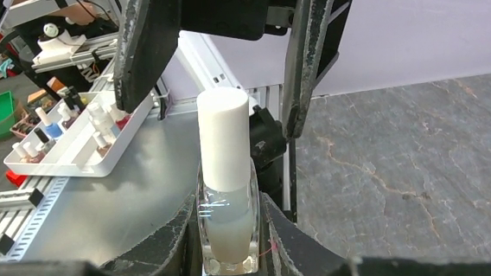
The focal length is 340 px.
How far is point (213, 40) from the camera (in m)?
0.73
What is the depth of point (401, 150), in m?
0.55
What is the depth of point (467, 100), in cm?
59.9
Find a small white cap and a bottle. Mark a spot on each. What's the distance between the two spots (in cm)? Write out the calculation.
Small white cap: pixel (28, 148), depth: about 72.0 cm
Bottle: pixel (54, 131), depth: about 79.0 cm
Offset in the image plane: about 4.5 cm
Depth offset = 79.0 - 72.0 = 7.0 cm
Straight-line distance = sqrt(offset in the image plane^2 + depth offset^2) = sqrt(4.5^2 + 7.0^2) = 8.3 cm
